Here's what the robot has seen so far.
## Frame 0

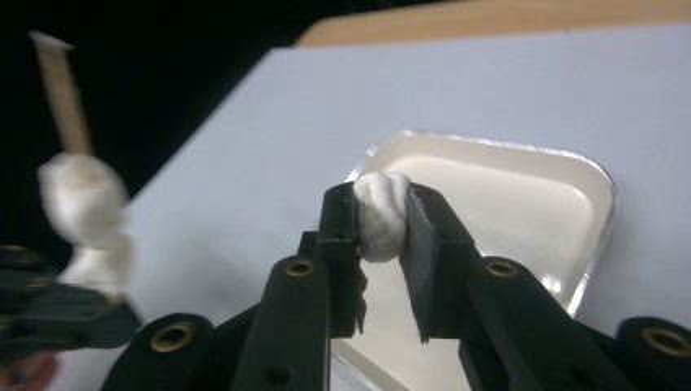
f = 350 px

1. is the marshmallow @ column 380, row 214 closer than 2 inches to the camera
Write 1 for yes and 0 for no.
0
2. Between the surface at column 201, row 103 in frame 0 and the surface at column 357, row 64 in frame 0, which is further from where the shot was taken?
surface at column 201, row 103 in frame 0
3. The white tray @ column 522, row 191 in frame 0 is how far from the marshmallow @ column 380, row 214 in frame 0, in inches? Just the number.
5.4
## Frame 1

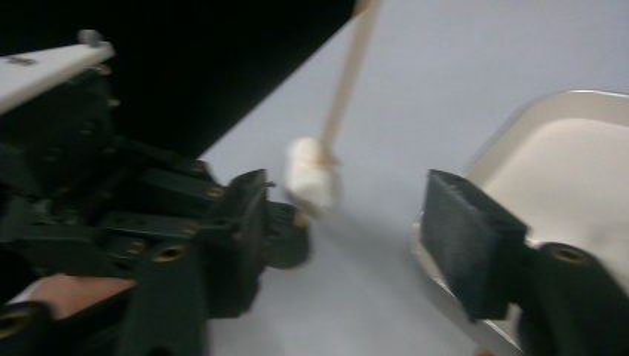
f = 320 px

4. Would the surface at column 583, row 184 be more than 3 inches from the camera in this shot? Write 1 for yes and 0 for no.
1
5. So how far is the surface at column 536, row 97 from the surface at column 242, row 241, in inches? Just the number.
9.8
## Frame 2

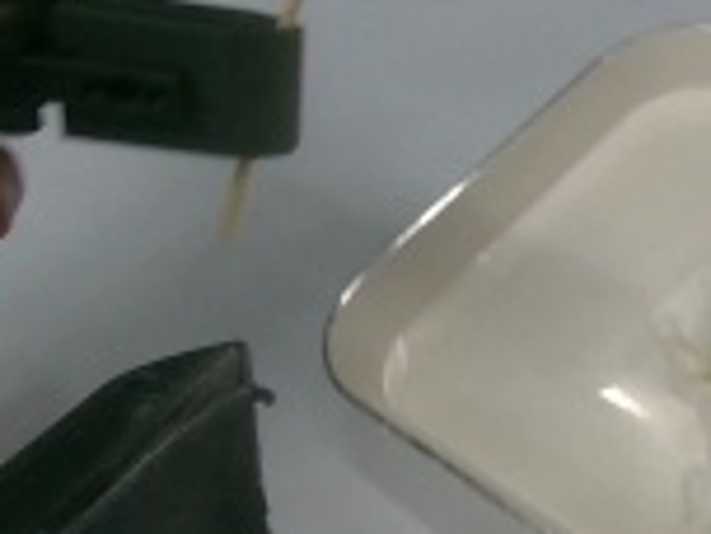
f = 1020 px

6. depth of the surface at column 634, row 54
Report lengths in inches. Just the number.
11.3
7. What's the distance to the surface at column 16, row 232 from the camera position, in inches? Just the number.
15.2
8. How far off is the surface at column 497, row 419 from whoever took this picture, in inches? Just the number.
9.3
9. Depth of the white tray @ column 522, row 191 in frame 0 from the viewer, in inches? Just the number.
7.9
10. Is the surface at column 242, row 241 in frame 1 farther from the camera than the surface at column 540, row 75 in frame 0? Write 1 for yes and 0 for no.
0
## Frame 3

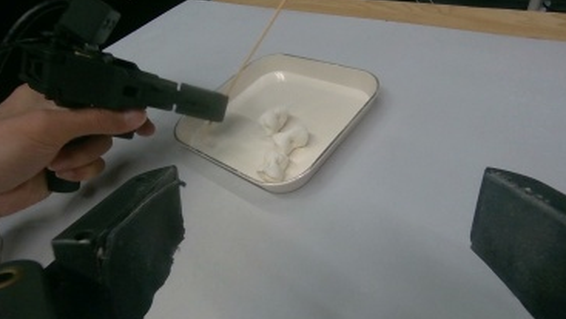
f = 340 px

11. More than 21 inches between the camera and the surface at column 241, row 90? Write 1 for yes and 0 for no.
0
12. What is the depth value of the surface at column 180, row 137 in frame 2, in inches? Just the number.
7.5
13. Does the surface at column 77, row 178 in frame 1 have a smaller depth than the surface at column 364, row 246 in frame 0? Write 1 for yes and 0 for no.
0
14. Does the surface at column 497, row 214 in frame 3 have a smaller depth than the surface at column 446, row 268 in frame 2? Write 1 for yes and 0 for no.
1
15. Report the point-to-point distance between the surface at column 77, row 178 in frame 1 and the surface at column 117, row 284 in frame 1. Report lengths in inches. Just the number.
2.2
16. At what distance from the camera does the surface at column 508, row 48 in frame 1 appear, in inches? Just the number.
10.8
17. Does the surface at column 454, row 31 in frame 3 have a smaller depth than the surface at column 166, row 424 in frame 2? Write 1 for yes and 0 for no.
0
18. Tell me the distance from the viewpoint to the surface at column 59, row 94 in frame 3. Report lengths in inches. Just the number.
8.7
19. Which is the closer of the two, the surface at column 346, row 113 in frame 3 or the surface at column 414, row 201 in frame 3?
surface at column 414, row 201 in frame 3
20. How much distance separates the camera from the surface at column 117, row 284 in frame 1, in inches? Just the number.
5.1
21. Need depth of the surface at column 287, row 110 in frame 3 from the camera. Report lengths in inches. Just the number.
12.5
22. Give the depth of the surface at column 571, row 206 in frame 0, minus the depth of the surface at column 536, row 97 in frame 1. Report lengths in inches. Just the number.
-1.9
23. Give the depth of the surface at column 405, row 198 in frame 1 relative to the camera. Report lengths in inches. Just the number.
9.3
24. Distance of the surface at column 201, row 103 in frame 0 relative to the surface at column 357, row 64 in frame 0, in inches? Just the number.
30.6
